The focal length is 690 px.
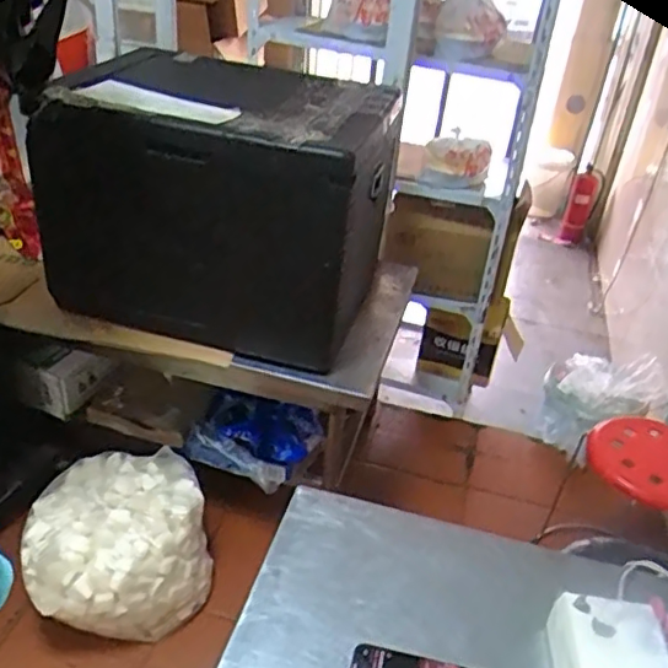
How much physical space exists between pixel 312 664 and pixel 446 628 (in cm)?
13.9

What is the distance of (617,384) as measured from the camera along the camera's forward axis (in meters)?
2.66

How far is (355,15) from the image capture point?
79.93 inches

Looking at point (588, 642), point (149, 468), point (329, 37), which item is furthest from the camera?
point (329, 37)

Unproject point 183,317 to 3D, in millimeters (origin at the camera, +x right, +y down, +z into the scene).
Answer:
(-331, -36, 1526)

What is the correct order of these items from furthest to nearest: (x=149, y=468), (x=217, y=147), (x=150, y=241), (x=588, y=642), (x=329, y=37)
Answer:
(x=329, y=37), (x=149, y=468), (x=150, y=241), (x=217, y=147), (x=588, y=642)

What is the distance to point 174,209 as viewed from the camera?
140.7cm

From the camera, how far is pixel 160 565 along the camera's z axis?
4.853 feet

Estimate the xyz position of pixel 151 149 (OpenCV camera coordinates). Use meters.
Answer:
(-0.358, -0.363, 1.361)

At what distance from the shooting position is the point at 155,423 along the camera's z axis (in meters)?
1.80

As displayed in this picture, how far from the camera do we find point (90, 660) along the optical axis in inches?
58.19

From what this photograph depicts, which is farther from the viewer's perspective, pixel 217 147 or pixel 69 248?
pixel 69 248

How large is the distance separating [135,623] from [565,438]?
1.66 meters

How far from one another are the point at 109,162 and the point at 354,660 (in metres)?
1.10

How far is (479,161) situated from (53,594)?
1.64 meters

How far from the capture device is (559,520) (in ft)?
6.68

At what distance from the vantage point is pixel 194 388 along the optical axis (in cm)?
201.9

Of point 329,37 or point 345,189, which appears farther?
point 329,37

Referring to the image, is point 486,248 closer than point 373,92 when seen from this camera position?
No

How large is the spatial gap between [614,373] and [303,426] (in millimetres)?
1435

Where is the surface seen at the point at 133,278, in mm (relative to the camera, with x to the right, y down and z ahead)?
(-435, -121, 1504)

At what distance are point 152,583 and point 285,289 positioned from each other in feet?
2.23

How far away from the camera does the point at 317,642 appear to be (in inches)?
26.39
